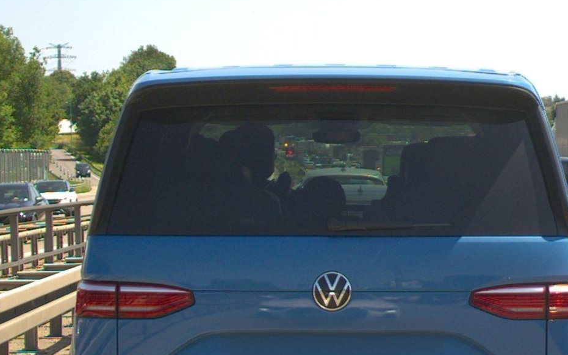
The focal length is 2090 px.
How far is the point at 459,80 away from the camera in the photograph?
25.3 feet

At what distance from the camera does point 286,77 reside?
7433 millimetres

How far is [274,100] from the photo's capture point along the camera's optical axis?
278 inches

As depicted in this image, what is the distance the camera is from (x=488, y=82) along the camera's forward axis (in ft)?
24.1

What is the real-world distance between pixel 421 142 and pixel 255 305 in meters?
0.79

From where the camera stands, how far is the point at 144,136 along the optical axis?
7.13m

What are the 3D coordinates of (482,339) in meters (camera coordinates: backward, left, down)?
(-6.95, -0.66, 0.54)

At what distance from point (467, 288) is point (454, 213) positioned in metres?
0.26

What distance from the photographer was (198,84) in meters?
7.29

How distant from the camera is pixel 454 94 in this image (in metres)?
6.95

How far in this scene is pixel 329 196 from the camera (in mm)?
7522

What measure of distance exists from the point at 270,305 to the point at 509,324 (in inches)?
31.4

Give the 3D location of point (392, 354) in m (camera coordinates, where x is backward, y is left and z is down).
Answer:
(-6.98, -0.36, 0.59)

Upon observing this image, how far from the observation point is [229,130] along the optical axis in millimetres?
7060

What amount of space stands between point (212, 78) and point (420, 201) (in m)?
0.95

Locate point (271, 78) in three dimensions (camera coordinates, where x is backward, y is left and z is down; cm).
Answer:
(-746, 4, -35)

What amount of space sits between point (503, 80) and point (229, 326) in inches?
58.7

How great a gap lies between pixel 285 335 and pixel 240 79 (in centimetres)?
115
